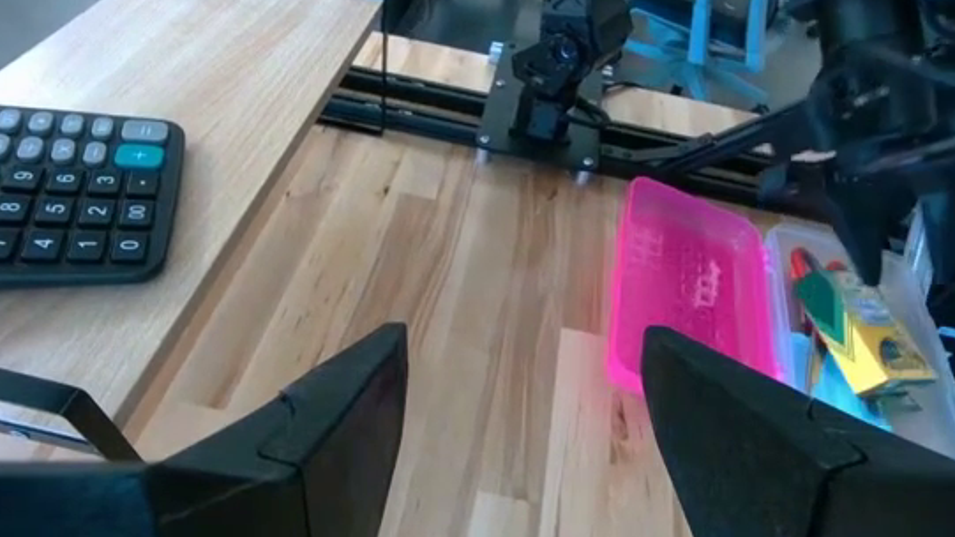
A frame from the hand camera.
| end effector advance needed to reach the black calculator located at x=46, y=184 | 179 millimetres |
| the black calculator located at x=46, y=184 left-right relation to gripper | left |
